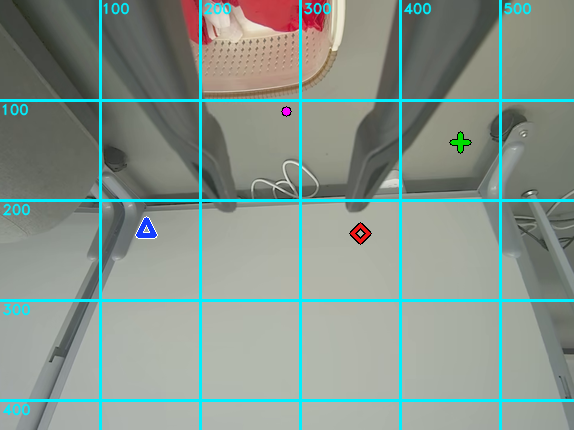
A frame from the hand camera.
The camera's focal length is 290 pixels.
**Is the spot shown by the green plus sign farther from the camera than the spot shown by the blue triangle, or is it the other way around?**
spot shown by the blue triangle

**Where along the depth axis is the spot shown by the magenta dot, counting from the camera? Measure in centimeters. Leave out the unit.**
64.6

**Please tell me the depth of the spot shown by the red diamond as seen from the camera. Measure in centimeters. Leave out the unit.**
70.2

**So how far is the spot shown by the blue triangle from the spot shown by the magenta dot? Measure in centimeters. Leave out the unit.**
50.6

